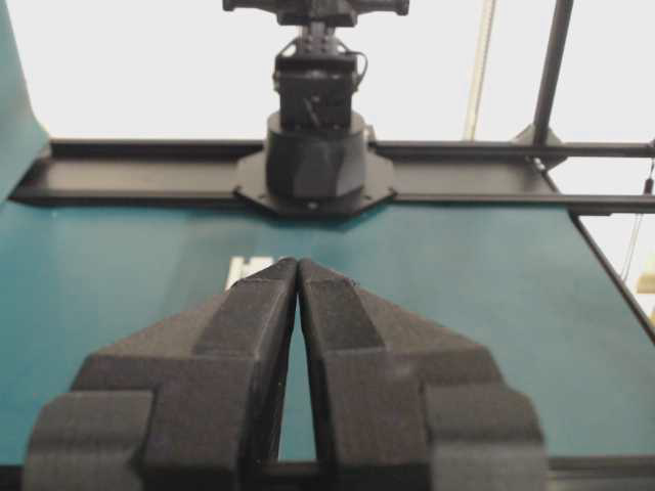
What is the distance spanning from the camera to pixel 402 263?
0.707 metres

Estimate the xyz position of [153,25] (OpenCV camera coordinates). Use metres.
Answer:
(-0.252, -0.336, 1.008)

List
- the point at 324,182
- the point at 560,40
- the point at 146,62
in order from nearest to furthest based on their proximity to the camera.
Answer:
1. the point at 324,182
2. the point at 560,40
3. the point at 146,62

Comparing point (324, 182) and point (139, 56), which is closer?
point (324, 182)

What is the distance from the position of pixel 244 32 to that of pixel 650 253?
81.7cm

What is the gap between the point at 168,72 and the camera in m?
1.051

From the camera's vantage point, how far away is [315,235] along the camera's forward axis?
0.750 meters

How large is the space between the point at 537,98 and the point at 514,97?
0.467 ft

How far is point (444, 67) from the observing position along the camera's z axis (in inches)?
42.05

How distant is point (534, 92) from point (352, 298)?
1.059 m

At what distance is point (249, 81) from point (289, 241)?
1.389 ft

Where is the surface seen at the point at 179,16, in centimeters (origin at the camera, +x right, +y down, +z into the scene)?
(-20.9, -34.6, 100.0)

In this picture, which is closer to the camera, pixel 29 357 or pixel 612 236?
pixel 29 357

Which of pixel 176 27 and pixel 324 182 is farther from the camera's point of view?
pixel 176 27

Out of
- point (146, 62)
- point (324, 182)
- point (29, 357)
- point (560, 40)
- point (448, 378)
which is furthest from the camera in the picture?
point (146, 62)

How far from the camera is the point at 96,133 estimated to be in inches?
42.46

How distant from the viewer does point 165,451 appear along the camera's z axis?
0.288ft

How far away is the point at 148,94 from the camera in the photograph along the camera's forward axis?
1070 millimetres

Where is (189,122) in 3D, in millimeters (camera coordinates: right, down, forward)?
(-212, -202, 1098)

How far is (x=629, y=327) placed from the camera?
0.613 metres

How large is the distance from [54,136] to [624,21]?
35.29 inches

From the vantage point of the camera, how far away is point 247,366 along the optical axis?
97mm
